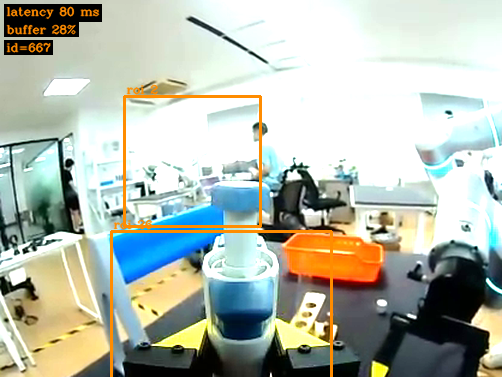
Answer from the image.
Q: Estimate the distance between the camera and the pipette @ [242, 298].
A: 0.07 metres
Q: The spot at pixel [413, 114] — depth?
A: 4.35 metres
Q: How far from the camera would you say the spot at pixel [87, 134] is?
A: 4.15 metres
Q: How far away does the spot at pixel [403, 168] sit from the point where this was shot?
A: 4.59 metres
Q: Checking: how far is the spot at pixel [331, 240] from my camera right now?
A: 0.79 metres
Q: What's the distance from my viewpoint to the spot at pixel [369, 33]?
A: 2.46 metres
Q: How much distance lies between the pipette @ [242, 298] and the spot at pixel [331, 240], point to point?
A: 0.78 metres
